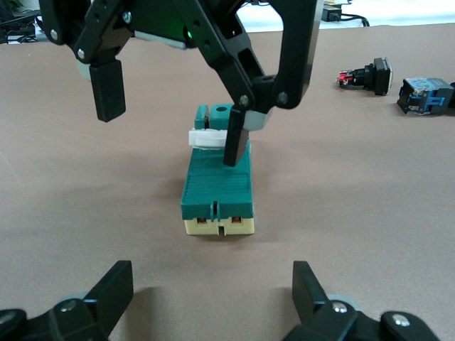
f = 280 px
Prompt: is it lined up with the white handle within 0.036 m or not
Yes or no?
Response: No

Prompt: Along the tool's pointing axis, how far past the tip is the white handle? Use metres.
Response: 0.024 m

